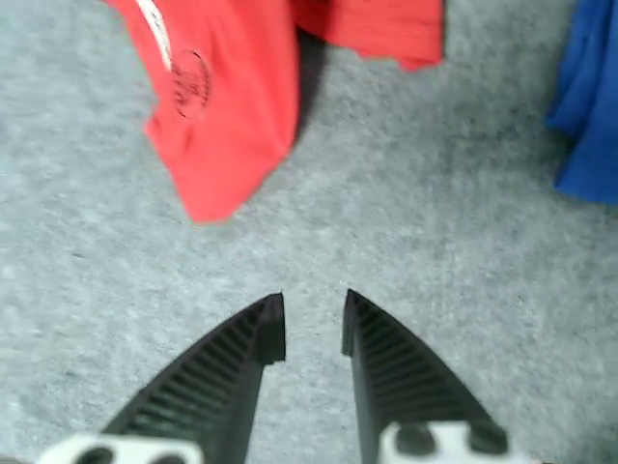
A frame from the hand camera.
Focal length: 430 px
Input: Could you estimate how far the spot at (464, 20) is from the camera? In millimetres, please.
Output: 203 millimetres
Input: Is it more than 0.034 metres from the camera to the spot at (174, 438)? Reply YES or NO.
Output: YES
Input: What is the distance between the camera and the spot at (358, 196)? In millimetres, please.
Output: 226 millimetres
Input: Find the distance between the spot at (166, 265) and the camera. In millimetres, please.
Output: 258 millimetres
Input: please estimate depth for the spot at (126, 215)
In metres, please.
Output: 0.260 metres
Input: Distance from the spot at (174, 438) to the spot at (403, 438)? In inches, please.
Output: 1.6 inches
